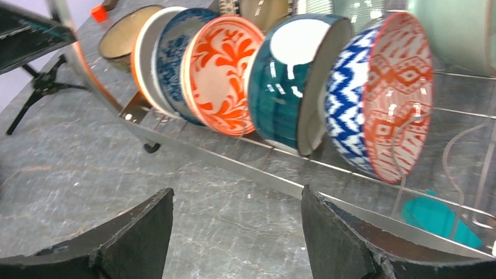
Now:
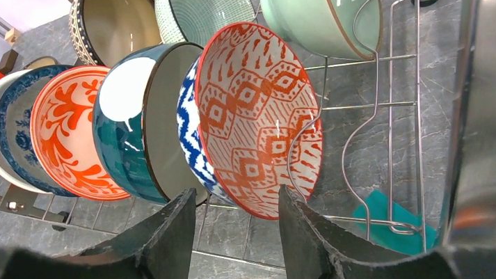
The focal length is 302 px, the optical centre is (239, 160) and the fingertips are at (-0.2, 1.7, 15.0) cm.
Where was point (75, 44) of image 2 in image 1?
out of view
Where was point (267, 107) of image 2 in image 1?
[383, 93]
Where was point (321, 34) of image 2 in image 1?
[462, 42]
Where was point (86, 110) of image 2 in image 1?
[216, 55]
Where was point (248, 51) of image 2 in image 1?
[393, 39]
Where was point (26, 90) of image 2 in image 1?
[180, 23]
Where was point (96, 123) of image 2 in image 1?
[259, 62]
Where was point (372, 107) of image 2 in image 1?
[483, 118]
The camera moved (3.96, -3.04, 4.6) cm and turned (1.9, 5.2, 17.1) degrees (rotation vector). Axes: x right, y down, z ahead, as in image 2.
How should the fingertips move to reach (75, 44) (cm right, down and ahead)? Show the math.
In image 1: out of view, so can't triangulate
Estimated depth ≈ 27.7 cm
Right of the camera ≈ -15.3 cm
Down from the camera ≈ -10.7 cm
Offset = (right, down, depth) − fingertips = (-15.3, -10.7, 27.7) − (-0.2, 1.7, 15.0) = (-15.1, -12.4, 12.7) cm
Between the fingers? no
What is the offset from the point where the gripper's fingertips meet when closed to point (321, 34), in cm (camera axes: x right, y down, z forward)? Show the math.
In image 1: (462, 42)
Lens distortion: too large to triangulate
Estimated depth ≈ 19.1 cm
Right of the camera = (x − centre x) × depth / focal length = (321 − 239) × 19.1 / 302 = 5.2 cm
Down from the camera = (y − centre y) × depth / focal length = (34 − 160) × 19.1 / 302 = -8.0 cm
Offset = (right, down, depth) − fingertips = (5.2, -8.0, 19.1) − (-0.2, 1.7, 15.0) = (5.4, -9.7, 4.1) cm
Between the fingers? no
